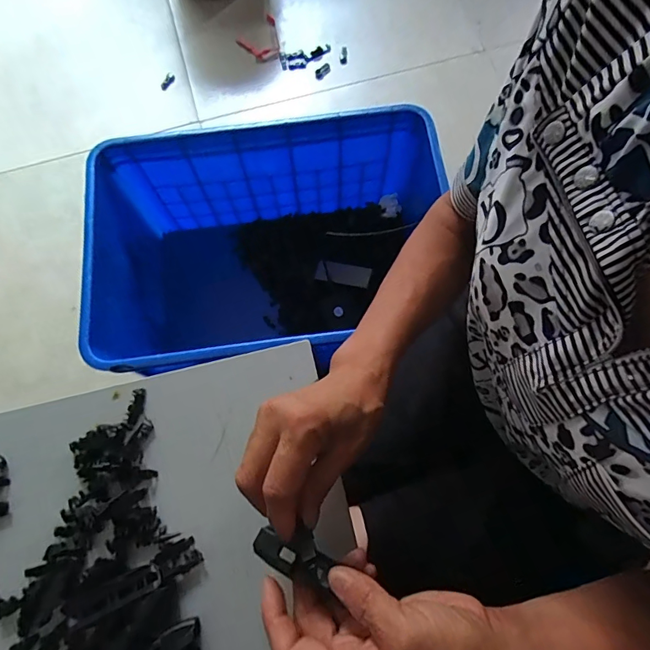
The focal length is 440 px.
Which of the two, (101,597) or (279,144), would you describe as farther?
(279,144)

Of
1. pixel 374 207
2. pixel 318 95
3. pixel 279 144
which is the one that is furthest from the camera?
pixel 318 95

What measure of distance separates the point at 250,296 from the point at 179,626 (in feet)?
2.369

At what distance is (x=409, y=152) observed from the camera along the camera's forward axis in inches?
32.84

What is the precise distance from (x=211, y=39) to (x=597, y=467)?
56.02 inches

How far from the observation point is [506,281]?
0.878 feet

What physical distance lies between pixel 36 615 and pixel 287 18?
143.0 centimetres

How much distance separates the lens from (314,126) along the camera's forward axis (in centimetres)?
76.8

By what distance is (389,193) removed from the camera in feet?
3.208

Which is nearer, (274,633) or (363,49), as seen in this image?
(274,633)

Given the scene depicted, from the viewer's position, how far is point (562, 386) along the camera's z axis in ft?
0.797

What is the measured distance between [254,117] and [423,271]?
0.998 metres

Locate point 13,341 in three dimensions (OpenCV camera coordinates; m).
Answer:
(-0.721, 0.038, 1.008)

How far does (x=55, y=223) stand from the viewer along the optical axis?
1.106m

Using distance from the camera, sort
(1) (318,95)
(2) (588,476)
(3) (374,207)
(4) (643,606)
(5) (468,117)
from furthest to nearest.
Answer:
(5) (468,117) → (1) (318,95) → (3) (374,207) → (4) (643,606) → (2) (588,476)

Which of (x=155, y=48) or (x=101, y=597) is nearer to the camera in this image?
(x=101, y=597)

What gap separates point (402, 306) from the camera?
13.96 inches

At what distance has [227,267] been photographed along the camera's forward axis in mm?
962

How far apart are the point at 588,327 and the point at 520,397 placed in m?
0.066

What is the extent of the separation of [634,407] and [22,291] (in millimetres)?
1216

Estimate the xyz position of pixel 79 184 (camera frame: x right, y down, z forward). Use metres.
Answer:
(-0.630, -0.359, 1.116)

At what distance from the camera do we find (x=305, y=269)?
1019 mm

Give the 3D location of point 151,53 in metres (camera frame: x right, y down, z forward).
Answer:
(-0.477, -0.746, 1.196)
